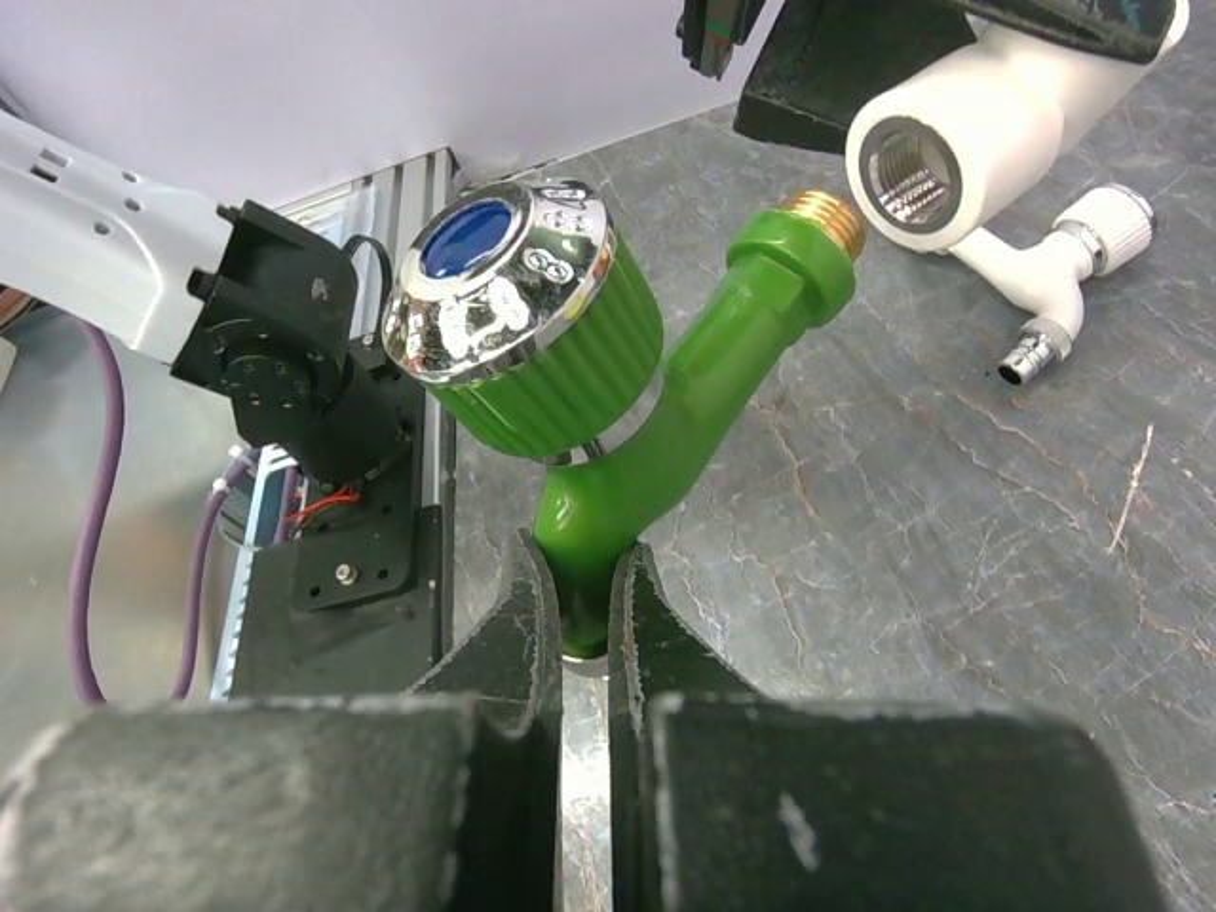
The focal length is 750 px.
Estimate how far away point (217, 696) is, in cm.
38.1
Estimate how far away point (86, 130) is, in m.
0.58
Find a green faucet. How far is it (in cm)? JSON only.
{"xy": [525, 318], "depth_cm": 9.6}
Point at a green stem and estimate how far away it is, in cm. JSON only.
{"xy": [787, 284], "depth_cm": 14.6}
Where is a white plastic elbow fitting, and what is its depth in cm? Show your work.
Location: (943, 151)
Endpoints: (977, 39), (1060, 153)
Size in the image = √((1060 − 977)² + (153 − 39)²) = 141 px
Actual size ≈ 3.1 cm
Depth = focal length × actual size / size in the image = 750 × 3.1 / 141 = 16.5 cm
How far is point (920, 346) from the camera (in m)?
0.38
